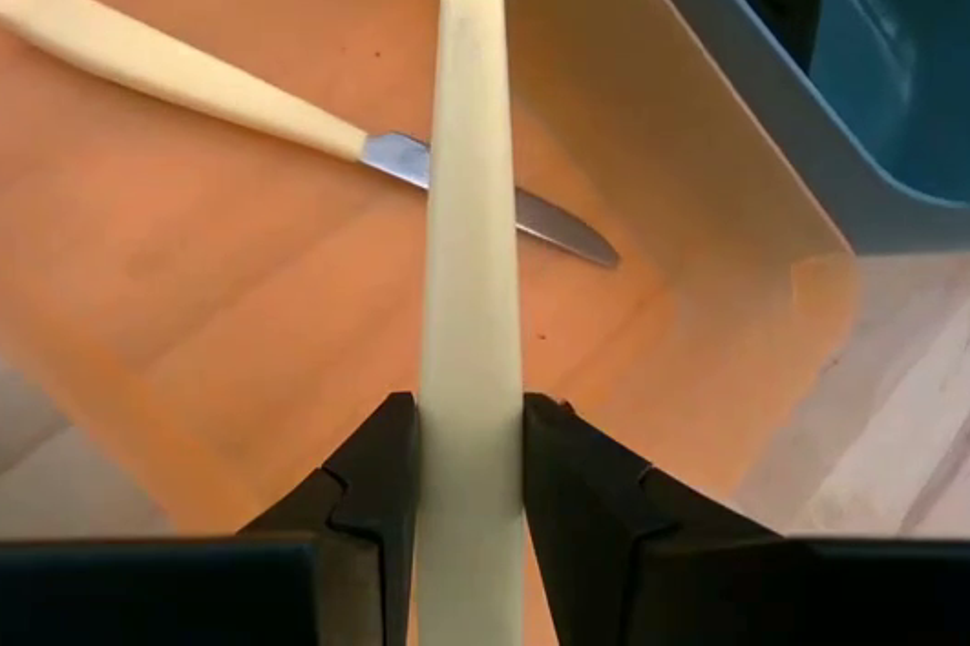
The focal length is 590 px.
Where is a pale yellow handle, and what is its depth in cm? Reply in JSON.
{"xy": [68, 24], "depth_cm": 16.5}
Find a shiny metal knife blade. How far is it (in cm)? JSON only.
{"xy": [397, 154], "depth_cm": 20.1}
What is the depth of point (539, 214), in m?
0.22
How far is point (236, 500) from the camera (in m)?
0.18
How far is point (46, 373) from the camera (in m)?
0.17
